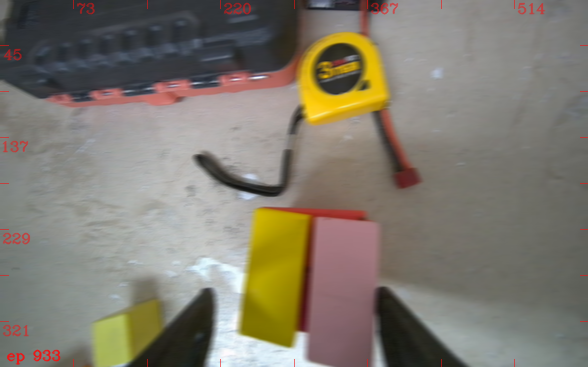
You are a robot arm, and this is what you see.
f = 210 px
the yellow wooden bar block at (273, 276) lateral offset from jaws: 0.9 centimeters left
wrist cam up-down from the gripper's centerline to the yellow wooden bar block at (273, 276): 0.4 centimeters up
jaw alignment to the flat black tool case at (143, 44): 10.2 centimeters left, 10.3 centimeters up
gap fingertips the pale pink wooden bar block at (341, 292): 2.3 centimeters
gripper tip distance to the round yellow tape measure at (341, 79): 13.1 centimeters
